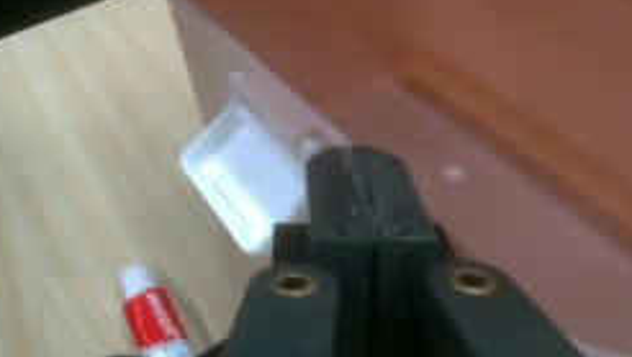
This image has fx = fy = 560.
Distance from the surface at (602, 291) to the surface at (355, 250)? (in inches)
8.5
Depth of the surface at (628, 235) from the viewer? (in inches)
10.6
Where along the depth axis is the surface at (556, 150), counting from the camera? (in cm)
29.3
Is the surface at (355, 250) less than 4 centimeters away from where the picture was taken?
no
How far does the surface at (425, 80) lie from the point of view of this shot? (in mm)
344
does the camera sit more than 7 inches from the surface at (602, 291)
yes
